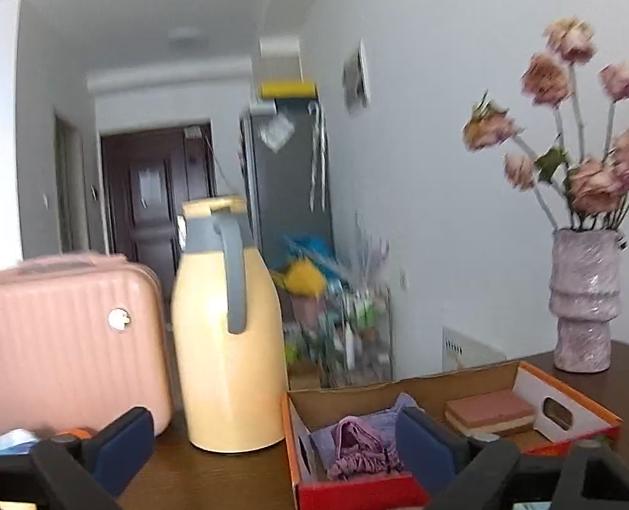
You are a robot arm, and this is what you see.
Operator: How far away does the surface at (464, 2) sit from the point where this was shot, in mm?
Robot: 1278 millimeters
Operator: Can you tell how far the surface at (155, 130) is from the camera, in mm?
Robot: 4561 millimeters
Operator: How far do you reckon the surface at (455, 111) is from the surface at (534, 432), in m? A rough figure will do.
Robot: 1.21 meters
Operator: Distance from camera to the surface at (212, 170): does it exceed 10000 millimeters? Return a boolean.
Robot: false
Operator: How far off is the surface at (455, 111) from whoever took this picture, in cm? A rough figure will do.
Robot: 148 centimeters
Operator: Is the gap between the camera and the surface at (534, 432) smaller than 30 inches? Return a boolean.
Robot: true
